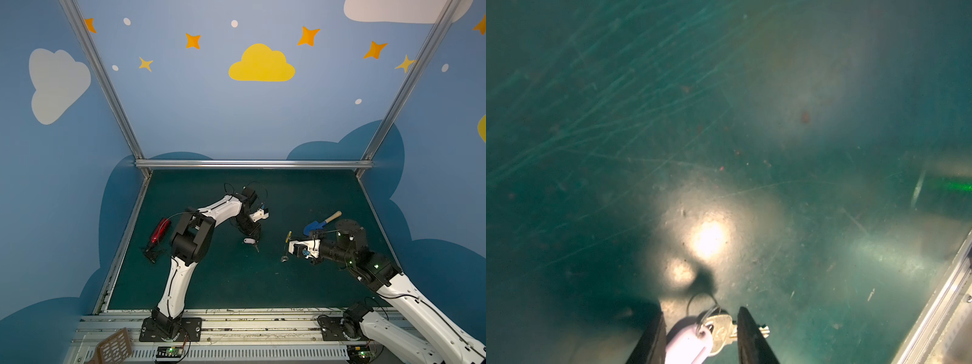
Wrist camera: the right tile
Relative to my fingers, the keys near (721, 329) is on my right.
